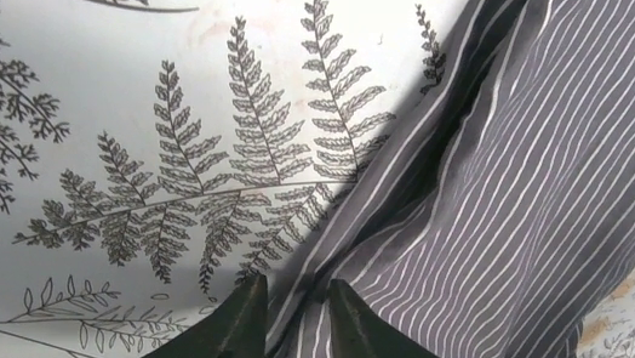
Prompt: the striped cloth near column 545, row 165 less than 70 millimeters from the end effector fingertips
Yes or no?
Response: no

